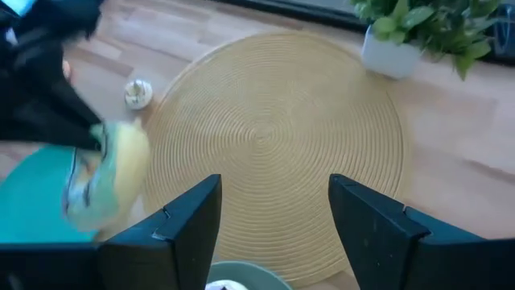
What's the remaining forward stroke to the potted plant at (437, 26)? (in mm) approximately 189 mm
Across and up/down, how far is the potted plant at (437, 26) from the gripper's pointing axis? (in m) 0.169 m to the right, 0.075 m up
